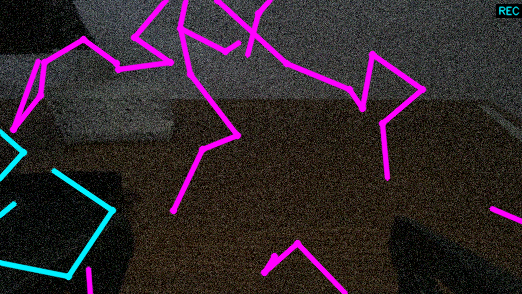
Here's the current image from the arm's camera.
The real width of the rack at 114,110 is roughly 10.1 cm.
